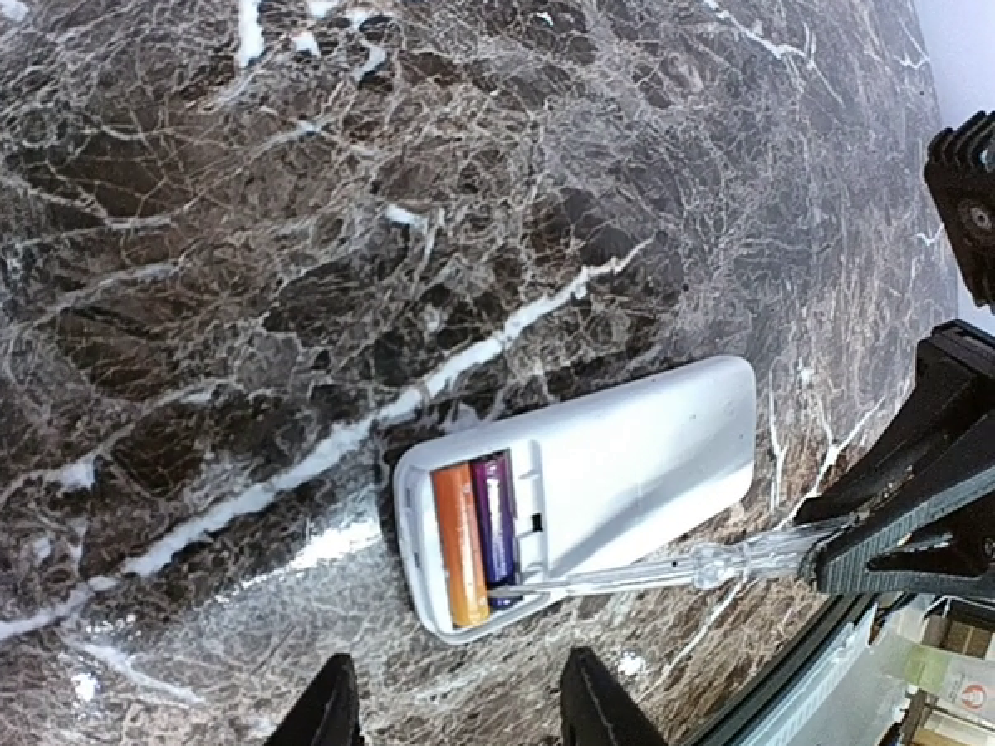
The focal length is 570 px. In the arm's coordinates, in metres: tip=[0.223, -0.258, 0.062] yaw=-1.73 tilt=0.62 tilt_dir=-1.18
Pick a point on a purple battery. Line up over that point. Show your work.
Purple battery: at (490, 472)
Spot straight below the gripper: (356, 574)
Offset right in the picture: about 0.030 m
Offset up in the picture: about 0.025 m
Picture right, in the arm's axes = (cos(yaw), sin(yaw)) = (cos(-1.73), sin(-1.73)) = (-0.159, -0.987)
Picture up, in the arm's axes = (-sin(yaw), cos(yaw)) = (0.987, -0.159)
Move = offset right * picture right + offset up * picture up = 0.030 * (-0.159, -0.987) + 0.025 * (0.987, -0.159) = (0.020, -0.034) m
Goal = tip + move = (0.223, -0.258) + (0.020, -0.034) = (0.243, -0.292) m
Distance to move = sqrt(0.020^2 + (-0.034)^2) = 0.039 m
Lined up already (within 0.02 m)? 0.039 >= 0.02, so no
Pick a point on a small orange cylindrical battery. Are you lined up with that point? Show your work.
Small orange cylindrical battery: at (454, 495)
Spot straight below the gripper: (356, 574)
Offset right in the picture: about 0.020 m
Offset up in the picture: about 0.021 m
Picture right, in the arm's axes = (cos(yaw), sin(yaw)) = (cos(-1.73), sin(-1.73)) = (-0.159, -0.987)
Picture up, in the arm's axes = (-sin(yaw), cos(yaw)) = (0.987, -0.159)
Move = offset right * picture right + offset up * picture up = 0.020 * (-0.159, -0.987) + 0.021 * (0.987, -0.159) = (0.018, -0.023) m
Goal = tip + move = (0.223, -0.258) + (0.018, -0.023) = (0.241, -0.281) m
Distance to move = sqrt(0.018^2 + (-0.023)^2) = 0.029 m
Lined up (within 0.02 m)? 0.029 >= 0.02, so no
